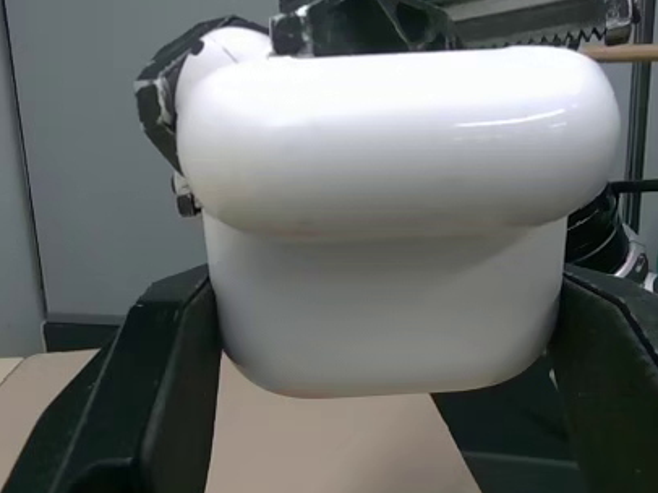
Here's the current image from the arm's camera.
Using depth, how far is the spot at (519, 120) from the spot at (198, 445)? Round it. 5 cm
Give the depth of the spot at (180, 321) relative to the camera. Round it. 8 cm
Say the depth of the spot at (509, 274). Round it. 9 cm
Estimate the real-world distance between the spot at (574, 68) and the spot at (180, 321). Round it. 5 cm
